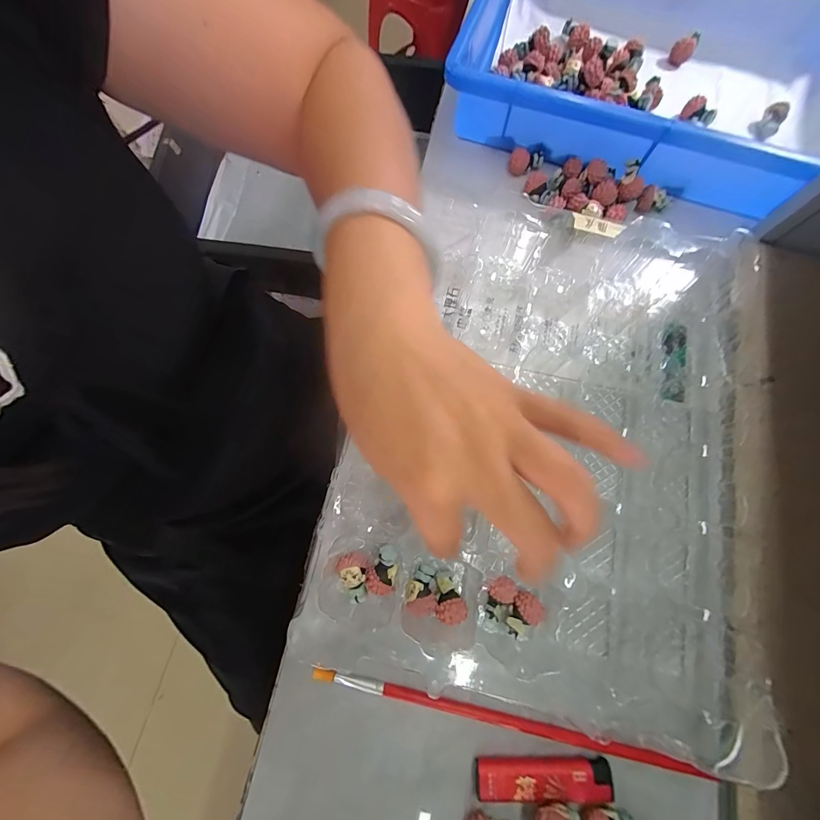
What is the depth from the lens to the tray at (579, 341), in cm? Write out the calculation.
Edge pixels: (538, 209), (538, 719)
True size parallel to the image plane: about 36.3 cm
Apparent size = 719 - 209 = 510 px
Focal length: about 350 px
Distance = focal length * true size / apparent size = 350 * 36.3 / 510 = 24.9 cm
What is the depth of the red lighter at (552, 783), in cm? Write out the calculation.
Edge pixels: (475, 779), (612, 779)
True size parallel to the image plane: about 8.0 cm
Apparent size = 612 - 475 = 137 px
Distance = focal length * true size / apparent size = 350 * 8.0 / 137 = 20.4 cm
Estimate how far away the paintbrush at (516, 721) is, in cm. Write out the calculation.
Edge pixels: (312, 670), (710, 775)
True size parallel to the image plane: about 24.9 cm
Apparent size = sqrt((710 - 312)^2 + (775 - 670)^2) = 412 px
Distance = focal length * true size / apparent size = 350 * 24.9 / 412 = 21.2 cm
